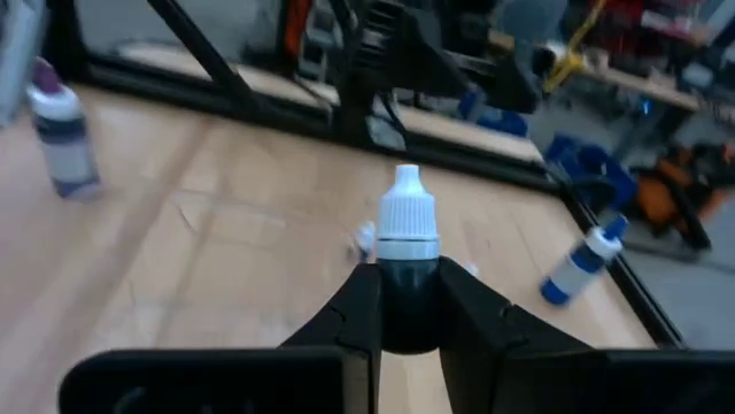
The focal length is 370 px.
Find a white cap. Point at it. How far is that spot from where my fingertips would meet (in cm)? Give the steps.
Where the fingertips would meet: pixel (405, 272), depth: about 10.9 cm
White cap: pixel (407, 219), depth: about 10.1 cm
Ahead = object depth - fingertip depth = 10.1 - 10.9 = -0.8 cm
Right of the fingertips: about 0.0 cm
Down from the fingertips: about -1.6 cm
Straight-line distance = sqrt(ahead^2 + right^2 + down^2) = sqrt((-0.8)^2 + 0.0^2 + (-1.6)^2) = 1.8 cm
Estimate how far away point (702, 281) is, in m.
2.268
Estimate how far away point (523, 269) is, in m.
0.447
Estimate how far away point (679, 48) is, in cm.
388.4
